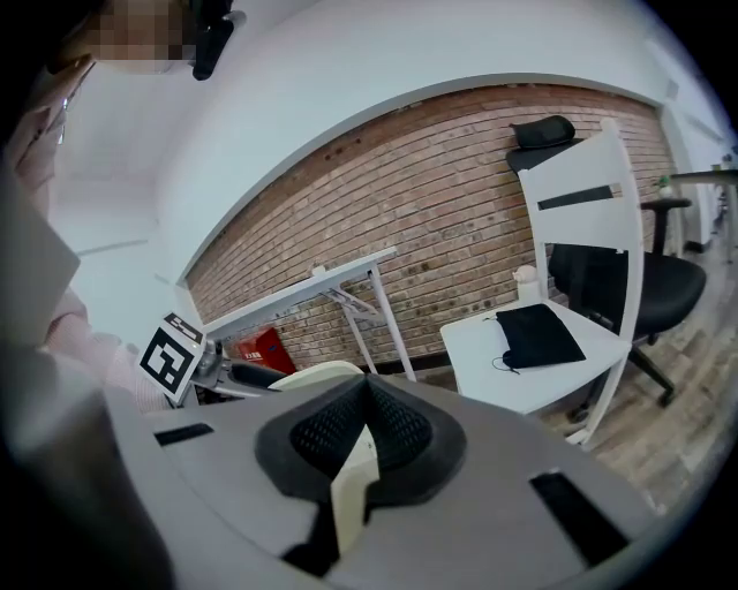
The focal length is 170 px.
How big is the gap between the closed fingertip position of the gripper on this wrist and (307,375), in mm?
160

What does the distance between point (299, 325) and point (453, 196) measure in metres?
1.215

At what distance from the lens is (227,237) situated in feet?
3.824

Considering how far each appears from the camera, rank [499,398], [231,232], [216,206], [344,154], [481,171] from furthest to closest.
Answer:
[231,232] > [216,206] > [344,154] > [481,171] > [499,398]

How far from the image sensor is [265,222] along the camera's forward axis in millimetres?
1029

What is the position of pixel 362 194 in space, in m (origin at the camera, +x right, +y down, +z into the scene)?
(-0.042, -0.498, 0.829)

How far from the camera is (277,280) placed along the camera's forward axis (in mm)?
1121

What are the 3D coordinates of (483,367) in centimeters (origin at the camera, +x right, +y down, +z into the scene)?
(25.2, 17.0, 33.2)

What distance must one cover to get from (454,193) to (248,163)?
119.9cm

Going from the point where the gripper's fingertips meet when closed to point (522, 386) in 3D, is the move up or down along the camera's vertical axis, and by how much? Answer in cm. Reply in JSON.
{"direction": "down", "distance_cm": 12.4}

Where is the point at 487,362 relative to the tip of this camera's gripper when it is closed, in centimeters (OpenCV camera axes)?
(27.2, 11.0, 23.2)

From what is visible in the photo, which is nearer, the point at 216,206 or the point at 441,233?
the point at 441,233

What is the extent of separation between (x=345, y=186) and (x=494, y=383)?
39.41 inches

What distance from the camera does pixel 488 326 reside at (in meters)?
0.458

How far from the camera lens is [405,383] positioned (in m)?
0.094

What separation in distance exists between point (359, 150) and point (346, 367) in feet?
3.271

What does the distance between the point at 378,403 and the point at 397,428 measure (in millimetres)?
19

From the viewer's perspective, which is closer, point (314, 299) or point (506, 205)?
point (506, 205)

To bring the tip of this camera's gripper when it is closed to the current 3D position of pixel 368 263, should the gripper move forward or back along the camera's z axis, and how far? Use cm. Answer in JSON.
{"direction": "forward", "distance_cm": 37.0}

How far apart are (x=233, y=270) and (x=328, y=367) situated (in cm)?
149.9

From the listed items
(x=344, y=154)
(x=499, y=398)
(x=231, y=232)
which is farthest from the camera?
(x=231, y=232)

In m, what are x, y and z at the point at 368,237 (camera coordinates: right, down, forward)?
(-0.012, -0.277, 0.884)

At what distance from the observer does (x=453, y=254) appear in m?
0.794

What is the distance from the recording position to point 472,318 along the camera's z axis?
54.1 centimetres

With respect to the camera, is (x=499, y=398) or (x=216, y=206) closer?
(x=499, y=398)

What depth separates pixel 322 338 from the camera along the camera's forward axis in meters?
1.141

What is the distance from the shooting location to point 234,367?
202mm
